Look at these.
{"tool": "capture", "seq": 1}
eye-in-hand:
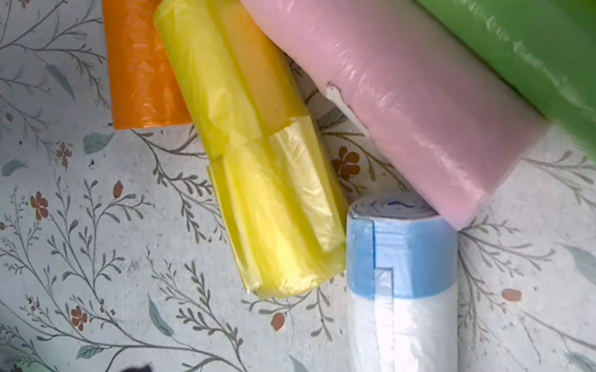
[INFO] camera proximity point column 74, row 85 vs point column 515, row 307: point column 515, row 307
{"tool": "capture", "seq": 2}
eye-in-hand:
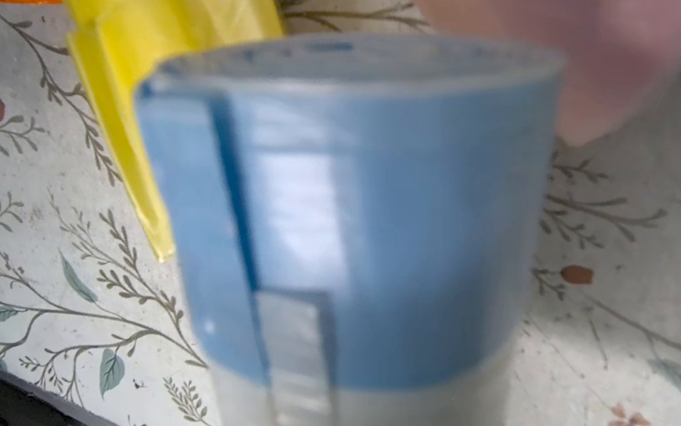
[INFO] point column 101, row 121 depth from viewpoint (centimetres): 11.1
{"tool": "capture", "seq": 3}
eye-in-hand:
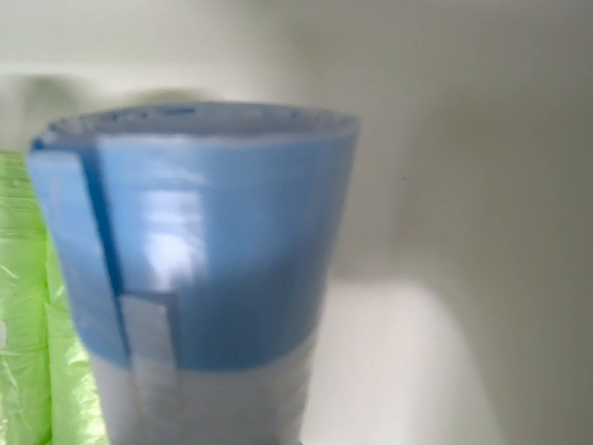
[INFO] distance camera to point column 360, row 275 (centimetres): 14.2
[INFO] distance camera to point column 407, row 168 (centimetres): 14.2
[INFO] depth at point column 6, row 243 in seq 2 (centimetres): 23.7
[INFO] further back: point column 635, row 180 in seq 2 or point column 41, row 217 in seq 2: point column 41, row 217 in seq 2
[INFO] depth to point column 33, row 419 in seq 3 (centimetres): 9.7
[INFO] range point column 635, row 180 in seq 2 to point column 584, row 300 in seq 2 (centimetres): 3.4
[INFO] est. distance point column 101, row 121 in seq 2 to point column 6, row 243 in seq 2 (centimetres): 17.0
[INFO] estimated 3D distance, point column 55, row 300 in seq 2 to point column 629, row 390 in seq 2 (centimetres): 25.2
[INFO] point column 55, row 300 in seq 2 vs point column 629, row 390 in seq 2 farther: point column 55, row 300 in seq 2
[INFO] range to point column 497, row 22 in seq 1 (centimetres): 14.5
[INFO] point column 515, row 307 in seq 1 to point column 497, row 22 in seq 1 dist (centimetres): 11.5
